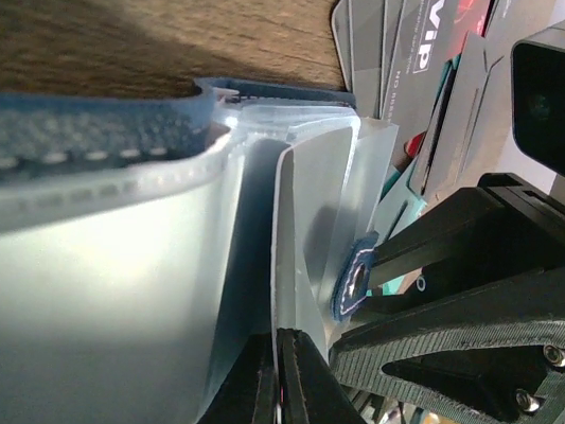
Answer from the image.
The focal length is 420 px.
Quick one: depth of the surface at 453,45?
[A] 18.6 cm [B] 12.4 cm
A

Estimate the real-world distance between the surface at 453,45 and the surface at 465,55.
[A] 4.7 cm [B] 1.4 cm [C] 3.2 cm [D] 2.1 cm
C

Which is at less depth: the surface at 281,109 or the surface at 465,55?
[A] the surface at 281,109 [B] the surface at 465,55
A

